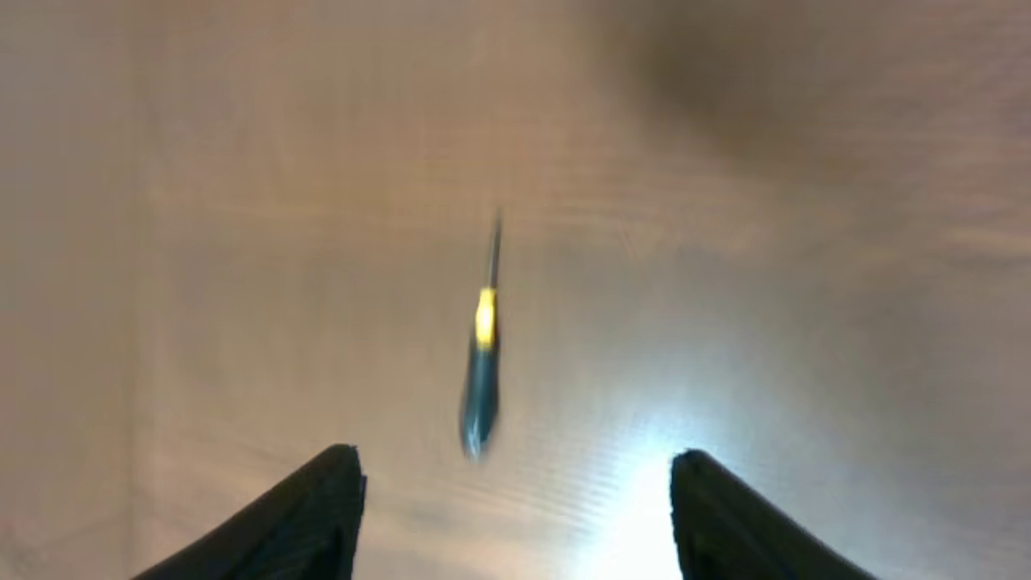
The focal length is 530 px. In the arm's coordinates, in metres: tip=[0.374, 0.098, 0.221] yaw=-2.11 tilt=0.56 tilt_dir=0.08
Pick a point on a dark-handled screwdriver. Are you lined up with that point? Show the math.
Dark-handled screwdriver: at (480, 401)
Spot straight below the gripper: (648, 347)
Error right in the picture ~ -0.101 m
Error up in the picture ~ -0.037 m
Picture right, in the arm's axes = (cos(yaw), sin(yaw)) = (cos(-2.11), sin(-2.11)) = (-0.513, -0.858)
Picture up, in the arm's axes = (-sin(yaw), cos(yaw)) = (0.858, -0.513)
Move = error right * picture right + error up * picture up = -0.101 * (-0.513, -0.858) + (-0.037) * (0.858, -0.513) = (0.020, 0.106) m
New position = tip + move = (0.374, 0.098) + (0.020, 0.106) = (0.394, 0.204) m
Length of the move = sqrt(0.020**2 + 0.106**2) = 0.108 m
Lined up (within 0.02 m)? 0.108 >= 0.02, so no
